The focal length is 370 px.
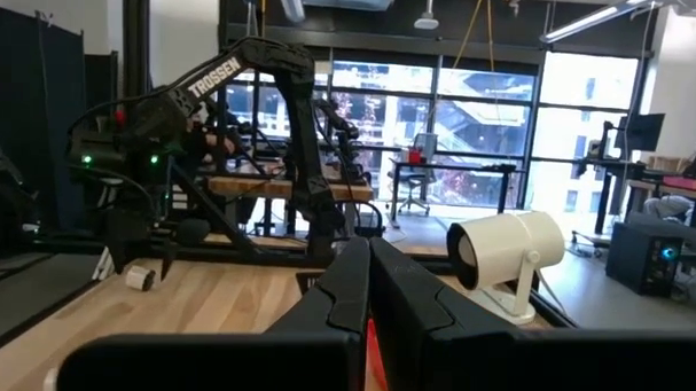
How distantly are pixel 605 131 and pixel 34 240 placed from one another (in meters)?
4.126

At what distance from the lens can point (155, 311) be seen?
52.9 cm

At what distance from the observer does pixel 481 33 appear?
4080 millimetres

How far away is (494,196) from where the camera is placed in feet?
14.388

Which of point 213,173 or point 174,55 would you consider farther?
point 174,55

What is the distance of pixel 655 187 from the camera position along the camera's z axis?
303.5 cm

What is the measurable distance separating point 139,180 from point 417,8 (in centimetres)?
413.2

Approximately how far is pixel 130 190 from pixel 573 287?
3.094 meters

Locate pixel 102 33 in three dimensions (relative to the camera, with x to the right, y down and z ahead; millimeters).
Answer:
(-2278, -1501, 3371)

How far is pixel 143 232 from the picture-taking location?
516 mm

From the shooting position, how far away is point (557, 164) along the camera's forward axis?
14.248 feet

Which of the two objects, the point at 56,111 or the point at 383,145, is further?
the point at 383,145

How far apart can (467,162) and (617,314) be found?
2299 millimetres

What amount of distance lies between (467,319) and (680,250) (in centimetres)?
356.3

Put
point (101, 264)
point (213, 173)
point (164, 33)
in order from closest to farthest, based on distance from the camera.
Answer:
point (101, 264), point (213, 173), point (164, 33)

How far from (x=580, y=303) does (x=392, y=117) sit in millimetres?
2585

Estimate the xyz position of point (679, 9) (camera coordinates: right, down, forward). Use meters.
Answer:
(3.314, -1.856, 3.776)

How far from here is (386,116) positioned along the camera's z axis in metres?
4.240

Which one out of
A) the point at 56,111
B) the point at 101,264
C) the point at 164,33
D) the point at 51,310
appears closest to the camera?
the point at 51,310

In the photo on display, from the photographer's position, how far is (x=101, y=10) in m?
3.359

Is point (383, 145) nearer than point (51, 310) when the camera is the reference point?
No

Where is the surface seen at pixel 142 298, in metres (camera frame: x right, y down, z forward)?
(-0.314, 0.158, 0.560)

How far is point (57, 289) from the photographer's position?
568 millimetres
